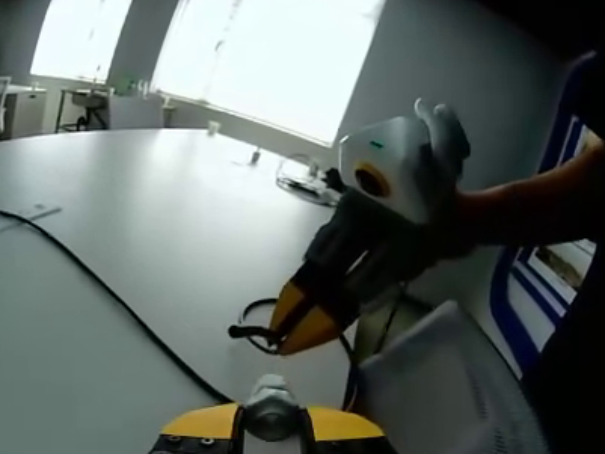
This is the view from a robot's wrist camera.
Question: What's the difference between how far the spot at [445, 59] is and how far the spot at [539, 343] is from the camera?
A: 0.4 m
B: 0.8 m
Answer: B: 0.8 m

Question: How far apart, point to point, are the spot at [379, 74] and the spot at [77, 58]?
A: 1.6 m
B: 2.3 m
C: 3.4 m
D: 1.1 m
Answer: C: 3.4 m

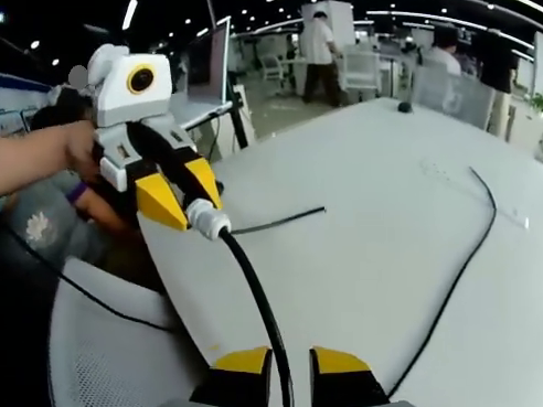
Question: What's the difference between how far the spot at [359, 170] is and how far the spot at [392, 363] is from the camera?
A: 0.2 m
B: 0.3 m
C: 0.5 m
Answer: B: 0.3 m

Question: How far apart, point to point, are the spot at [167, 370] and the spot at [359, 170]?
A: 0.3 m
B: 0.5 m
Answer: B: 0.5 m

